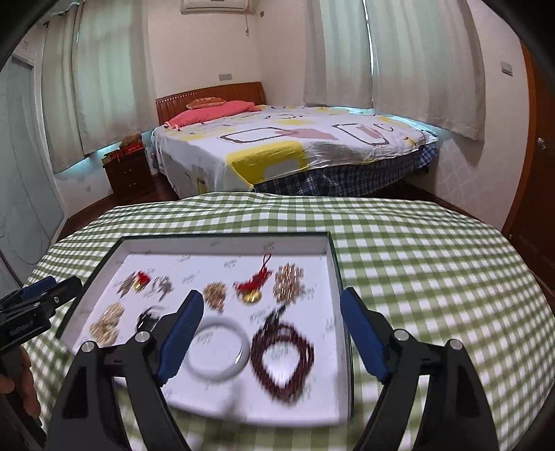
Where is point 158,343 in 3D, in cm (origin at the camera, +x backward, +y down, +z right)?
(-7.0, 4.3, -4.6)

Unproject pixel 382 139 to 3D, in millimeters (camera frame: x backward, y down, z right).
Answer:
(-809, -457, 519)

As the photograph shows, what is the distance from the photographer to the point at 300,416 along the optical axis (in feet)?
0.411

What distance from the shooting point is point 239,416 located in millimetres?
128

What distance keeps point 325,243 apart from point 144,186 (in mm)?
2134

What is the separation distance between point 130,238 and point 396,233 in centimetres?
43.5

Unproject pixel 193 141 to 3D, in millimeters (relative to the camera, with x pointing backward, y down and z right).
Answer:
(-685, -352, -280)

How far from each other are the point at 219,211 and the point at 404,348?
0.359 metres

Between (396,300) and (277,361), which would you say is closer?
(277,361)

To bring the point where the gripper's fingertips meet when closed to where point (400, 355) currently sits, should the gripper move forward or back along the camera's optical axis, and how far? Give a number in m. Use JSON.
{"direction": "back", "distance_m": 0.069}

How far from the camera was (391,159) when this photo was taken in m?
0.792

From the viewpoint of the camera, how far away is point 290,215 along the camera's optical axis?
1.117 ft

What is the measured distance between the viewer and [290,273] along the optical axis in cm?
25.5

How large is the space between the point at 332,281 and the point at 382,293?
6.5cm

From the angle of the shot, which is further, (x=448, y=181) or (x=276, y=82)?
(x=276, y=82)

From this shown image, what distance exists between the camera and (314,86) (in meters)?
1.628

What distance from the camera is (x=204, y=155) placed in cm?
56.1

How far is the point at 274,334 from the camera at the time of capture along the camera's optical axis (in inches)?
7.42

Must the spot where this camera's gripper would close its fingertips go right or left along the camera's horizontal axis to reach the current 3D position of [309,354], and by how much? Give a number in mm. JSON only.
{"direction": "right", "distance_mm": 35}

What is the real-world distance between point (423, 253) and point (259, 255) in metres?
0.243

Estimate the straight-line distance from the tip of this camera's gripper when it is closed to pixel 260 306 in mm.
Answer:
100

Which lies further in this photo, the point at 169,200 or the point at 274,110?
the point at 274,110

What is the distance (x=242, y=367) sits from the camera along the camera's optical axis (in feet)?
0.542

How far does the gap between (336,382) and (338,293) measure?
0.086 meters

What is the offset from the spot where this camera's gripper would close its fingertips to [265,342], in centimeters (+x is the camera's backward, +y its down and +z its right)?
(-5.2, 6.1, -0.5)

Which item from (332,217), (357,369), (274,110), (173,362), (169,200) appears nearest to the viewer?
(173,362)

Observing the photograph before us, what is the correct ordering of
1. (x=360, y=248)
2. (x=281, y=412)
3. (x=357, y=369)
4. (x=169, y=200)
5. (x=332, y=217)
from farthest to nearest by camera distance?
1. (x=169, y=200)
2. (x=332, y=217)
3. (x=360, y=248)
4. (x=357, y=369)
5. (x=281, y=412)
